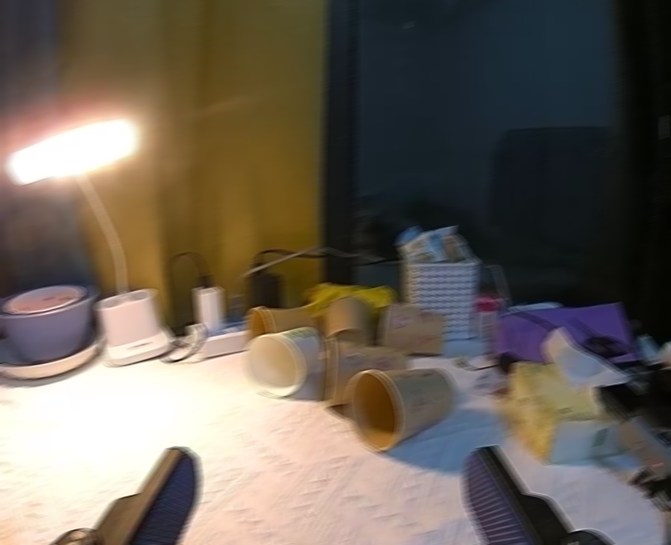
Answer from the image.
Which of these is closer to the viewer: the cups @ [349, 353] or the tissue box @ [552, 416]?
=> the tissue box
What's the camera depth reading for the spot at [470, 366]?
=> 52.8 centimetres
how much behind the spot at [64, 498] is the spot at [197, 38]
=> 27.3 centimetres
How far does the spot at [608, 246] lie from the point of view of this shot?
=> 101.7 centimetres
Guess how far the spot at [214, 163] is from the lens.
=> 60.2 centimetres
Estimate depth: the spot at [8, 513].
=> 24.9 centimetres
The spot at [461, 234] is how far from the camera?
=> 85.1 centimetres
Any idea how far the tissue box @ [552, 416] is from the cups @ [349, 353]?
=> 20.6 centimetres
